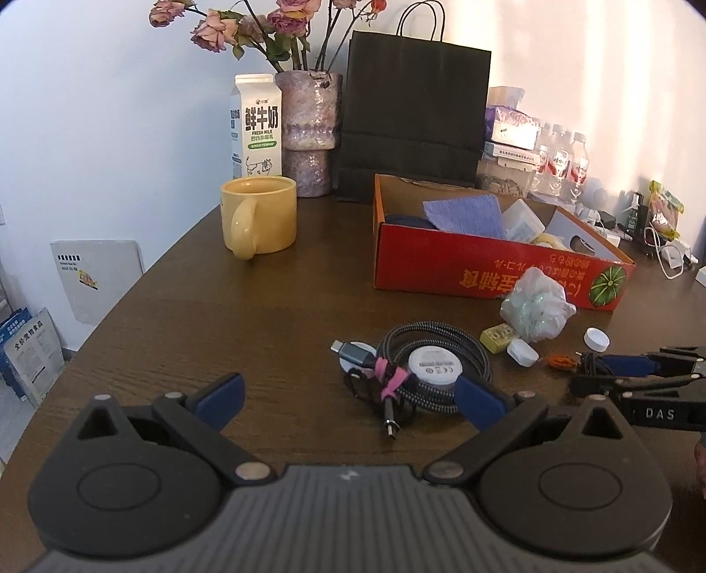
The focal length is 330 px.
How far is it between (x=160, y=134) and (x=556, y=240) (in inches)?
32.13

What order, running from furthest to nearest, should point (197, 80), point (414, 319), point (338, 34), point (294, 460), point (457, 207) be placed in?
point (197, 80), point (338, 34), point (457, 207), point (414, 319), point (294, 460)

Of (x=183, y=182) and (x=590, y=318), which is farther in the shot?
(x=183, y=182)

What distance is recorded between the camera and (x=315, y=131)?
52.6cm

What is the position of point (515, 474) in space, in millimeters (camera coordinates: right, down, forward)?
(33, 36, 53)

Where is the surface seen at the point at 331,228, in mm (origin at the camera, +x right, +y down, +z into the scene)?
(-28, -96, 473)

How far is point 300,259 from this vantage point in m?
0.38

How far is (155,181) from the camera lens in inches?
26.79

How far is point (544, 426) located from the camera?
0.08m

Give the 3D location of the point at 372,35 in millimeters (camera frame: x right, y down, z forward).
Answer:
(39, -452, 443)

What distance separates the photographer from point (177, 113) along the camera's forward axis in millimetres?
595

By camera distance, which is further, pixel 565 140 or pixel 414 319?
pixel 565 140

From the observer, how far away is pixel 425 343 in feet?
0.83

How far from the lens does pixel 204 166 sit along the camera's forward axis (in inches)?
26.18

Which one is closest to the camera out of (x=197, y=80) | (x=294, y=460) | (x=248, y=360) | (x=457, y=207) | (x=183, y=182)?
(x=294, y=460)

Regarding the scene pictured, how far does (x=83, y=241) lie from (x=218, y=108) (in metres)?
0.61

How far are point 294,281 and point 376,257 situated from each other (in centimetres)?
8.9

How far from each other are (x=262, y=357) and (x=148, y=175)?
0.70 meters

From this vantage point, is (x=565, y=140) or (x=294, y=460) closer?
(x=294, y=460)

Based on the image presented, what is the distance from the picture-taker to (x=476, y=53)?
1.422ft

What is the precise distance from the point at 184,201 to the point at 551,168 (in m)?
0.86

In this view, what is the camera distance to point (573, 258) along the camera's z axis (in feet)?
0.97

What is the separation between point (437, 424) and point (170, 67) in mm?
832
